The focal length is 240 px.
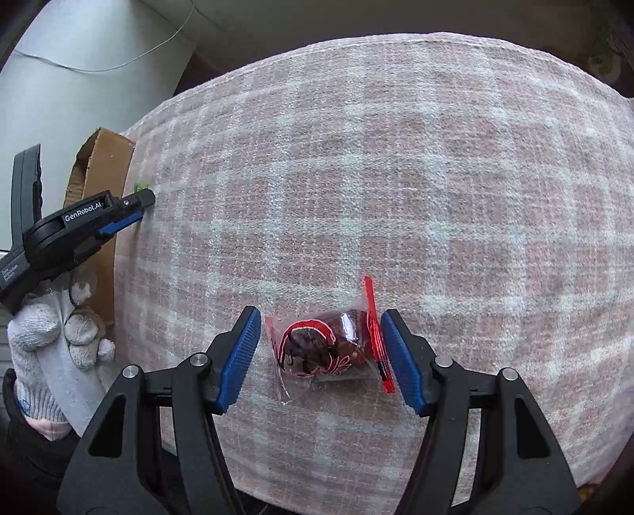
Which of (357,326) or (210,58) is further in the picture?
(210,58)

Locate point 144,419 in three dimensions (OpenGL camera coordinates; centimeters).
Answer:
(-5.1, -4.9, -4.4)

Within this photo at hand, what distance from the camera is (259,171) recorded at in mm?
158

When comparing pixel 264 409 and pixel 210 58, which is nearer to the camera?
pixel 264 409

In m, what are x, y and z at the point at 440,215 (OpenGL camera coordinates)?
(0.064, 0.019, -0.117)

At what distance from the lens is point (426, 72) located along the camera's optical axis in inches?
4.79

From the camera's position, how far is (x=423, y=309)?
11.6 centimetres

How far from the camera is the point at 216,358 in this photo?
0.244ft

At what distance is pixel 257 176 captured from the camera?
0.16 metres

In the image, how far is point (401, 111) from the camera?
4.99 inches

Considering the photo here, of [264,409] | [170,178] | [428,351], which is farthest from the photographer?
[170,178]

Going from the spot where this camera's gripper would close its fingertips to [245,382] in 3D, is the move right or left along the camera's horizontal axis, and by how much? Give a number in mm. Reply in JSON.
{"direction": "left", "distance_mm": 52}

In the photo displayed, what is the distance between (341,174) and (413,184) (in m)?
0.04

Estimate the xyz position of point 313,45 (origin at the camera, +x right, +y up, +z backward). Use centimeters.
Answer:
(-0.4, 18.0, -15.8)

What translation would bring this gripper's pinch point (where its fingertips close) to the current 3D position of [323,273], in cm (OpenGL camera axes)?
(0.2, 2.4, -0.8)

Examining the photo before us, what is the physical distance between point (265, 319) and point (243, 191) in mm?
88

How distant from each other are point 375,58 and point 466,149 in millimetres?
96

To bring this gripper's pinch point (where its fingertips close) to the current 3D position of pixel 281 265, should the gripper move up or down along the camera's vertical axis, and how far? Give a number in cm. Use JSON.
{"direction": "up", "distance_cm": 2.8}

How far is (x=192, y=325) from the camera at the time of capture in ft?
0.55

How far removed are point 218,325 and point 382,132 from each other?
169mm

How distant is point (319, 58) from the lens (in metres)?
0.15

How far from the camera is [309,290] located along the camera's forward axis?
0.14 m

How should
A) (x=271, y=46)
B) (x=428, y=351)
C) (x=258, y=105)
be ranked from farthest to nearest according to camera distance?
(x=271, y=46) > (x=258, y=105) > (x=428, y=351)

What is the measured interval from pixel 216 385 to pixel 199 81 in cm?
82.0

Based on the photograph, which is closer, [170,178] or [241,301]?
[241,301]

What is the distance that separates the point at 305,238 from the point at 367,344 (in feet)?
0.23

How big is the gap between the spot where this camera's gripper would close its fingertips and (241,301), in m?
0.06
